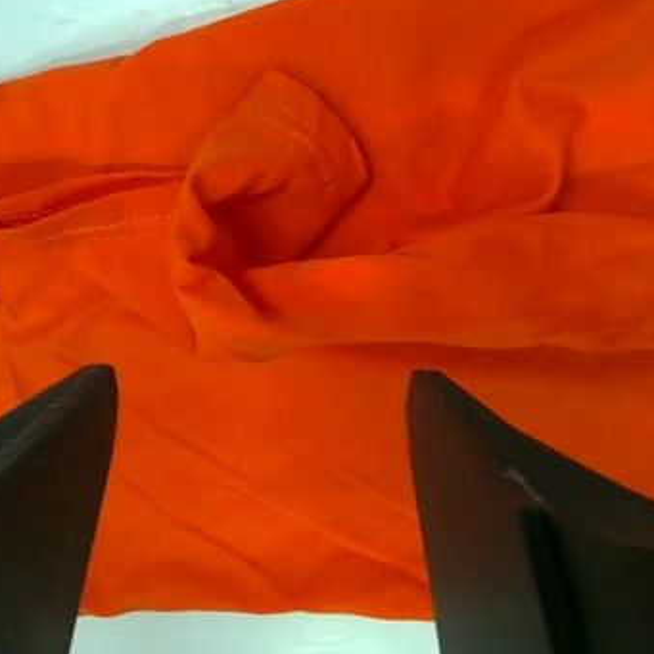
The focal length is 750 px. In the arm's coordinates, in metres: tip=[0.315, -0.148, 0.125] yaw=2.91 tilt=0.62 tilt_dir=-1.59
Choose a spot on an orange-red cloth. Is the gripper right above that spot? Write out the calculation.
Orange-red cloth: pixel (576, 162)
Spot straight below the gripper: (301, 296)
Offset right in the picture ≈ 0.077 m
Offset up in the picture ≈ 0.036 m
Picture right, in the arm's axes = (cos(yaw), sin(yaw)) = (cos(2.91), sin(2.91)) = (-0.973, 0.230)
Picture up, in the arm's axes = (-sin(yaw), cos(yaw)) = (-0.230, -0.973)
Move = offset right × picture right + offset up × picture up = 0.077 × (-0.973, 0.230) + 0.036 × (-0.230, -0.973) = (-0.083, -0.017) m
Target = tip + move = (0.315, -0.148) + (-0.083, -0.017) = (0.232, -0.165) m
Distance to move = √((-0.083)² + (-0.017)²) = 0.085 m
Lined up (within 0.02 m)? 0.085 ≥ 0.02, so no
